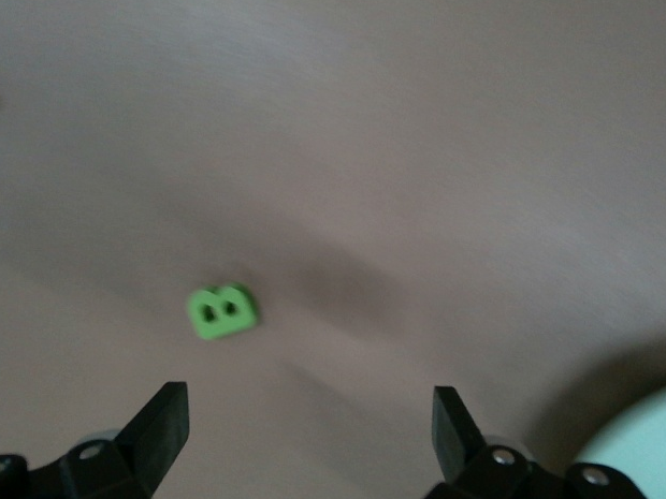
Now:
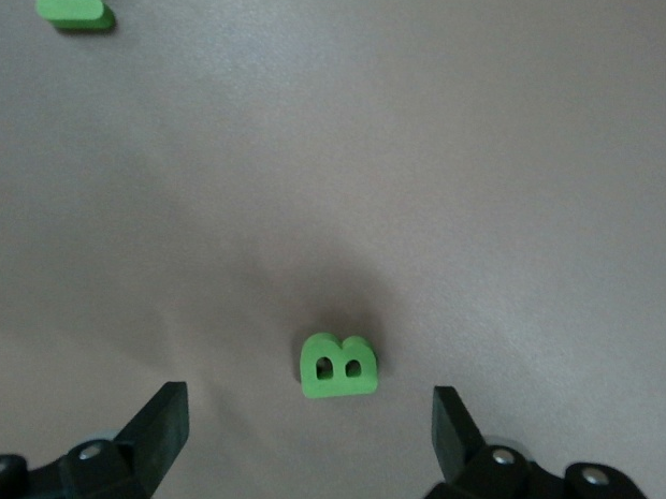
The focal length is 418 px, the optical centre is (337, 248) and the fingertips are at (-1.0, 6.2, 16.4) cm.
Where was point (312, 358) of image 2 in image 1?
[195, 308]
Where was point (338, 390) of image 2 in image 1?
[226, 329]
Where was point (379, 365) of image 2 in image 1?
[253, 302]
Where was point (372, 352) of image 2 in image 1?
[242, 293]
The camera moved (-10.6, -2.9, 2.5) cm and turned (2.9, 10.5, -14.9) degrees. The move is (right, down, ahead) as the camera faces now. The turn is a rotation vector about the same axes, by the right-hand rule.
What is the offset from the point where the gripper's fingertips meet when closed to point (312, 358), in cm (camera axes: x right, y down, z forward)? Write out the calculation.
Same point in image 1: (195, 308)
Lens distortion: small
Corrected for the turn = (195, 308) rotated by (-2.9, -10.5, 14.9) degrees = (87, 283)
Disparity in x = 87 - 312 = -225 px
Pixels from centre = 87 - 337 = -250 px
Depth = (focal length * move right - pixels from centre * move ahead) / disparity = (418 * (-10.6) - (-250) * 2.5) / (-225) = (-4430.8 - (-625)) / (-225) = -3805.8 / (-225) = 16.9 cm
Right of the camera = (x - centre x) * depth / focal length = (312 - 337) * 16.9 / 418 = -1.0 cm
Down from the camera = (y - centre y) * depth / focal length = (358 - 248) * 16.9 / 418 = 4.4 cm
Offset = (right, down, depth) - fingertips = (-1.0, 4.4, 16.9) - (-1.0, 6.2, 16.4) = (0.0, -1.8, 0.5) cm
Is that point where the fingertips would close? maybe
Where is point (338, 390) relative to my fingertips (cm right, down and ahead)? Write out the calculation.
Same point in image 1: (226, 329)
Lens distortion: small
Corrected for the turn = (226, 329) rotated by (-2.9, -10.5, 14.9) degrees = (116, 313)
Disparity in x = 116 - 338 = -222 px
Pixels from centre = 116 - 337 = -221 px
Depth = (focal length * move right - pixels from centre * move ahead) / disparity = (418 * (-10.6) - (-221) * 2.5) / (-222) = (-4430.8 - (-552.5)) / (-222) = -3878.3 / (-222) = 17.5 cm
Right of the camera = (x - centre x) * depth / focal length = (338 - 337) * 17.5 / 418 = 0.0 cm
Down from the camera = (y - centre y) * depth / focal length = (390 - 248) * 17.5 / 418 = 5.9 cm
Offset = (right, down, depth) - fingertips = (0.0, 5.9, 17.5) - (-1.0, 6.2, 16.4) = (1.0, -0.3, 1.1) cm
Is that point where the fingertips would close? maybe
